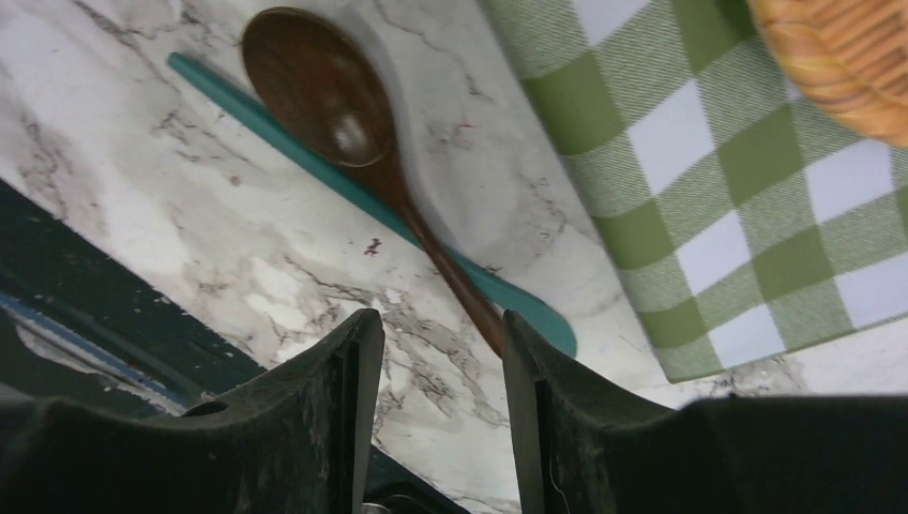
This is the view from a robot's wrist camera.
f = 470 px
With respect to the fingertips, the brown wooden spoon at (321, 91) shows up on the left side of the frame.
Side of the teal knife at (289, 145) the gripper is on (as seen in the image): right
